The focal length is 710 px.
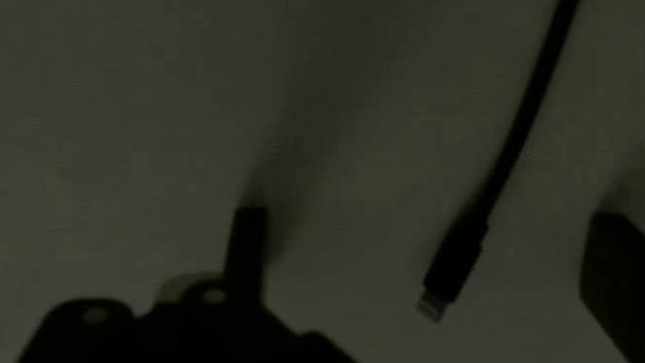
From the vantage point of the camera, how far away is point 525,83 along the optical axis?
15.2 centimetres

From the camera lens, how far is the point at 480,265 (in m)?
0.172

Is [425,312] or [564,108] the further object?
[425,312]

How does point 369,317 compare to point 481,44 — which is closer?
point 481,44

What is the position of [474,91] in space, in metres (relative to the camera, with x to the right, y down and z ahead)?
(0.032, -0.019, 0.152)

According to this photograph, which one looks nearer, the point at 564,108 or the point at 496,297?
the point at 564,108

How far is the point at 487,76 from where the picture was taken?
151 mm

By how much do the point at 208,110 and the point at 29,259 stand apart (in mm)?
57

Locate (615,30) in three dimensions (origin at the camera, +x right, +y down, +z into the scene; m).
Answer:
(0.061, -0.031, 0.148)

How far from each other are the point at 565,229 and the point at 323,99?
66mm

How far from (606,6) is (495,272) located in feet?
0.217

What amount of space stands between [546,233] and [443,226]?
25 millimetres

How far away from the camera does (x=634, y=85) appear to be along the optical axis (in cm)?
15.3

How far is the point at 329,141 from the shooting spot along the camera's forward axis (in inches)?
6.15

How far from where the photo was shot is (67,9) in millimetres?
141

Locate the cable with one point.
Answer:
(560, 20)

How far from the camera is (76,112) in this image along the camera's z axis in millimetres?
151

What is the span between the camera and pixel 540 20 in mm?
146
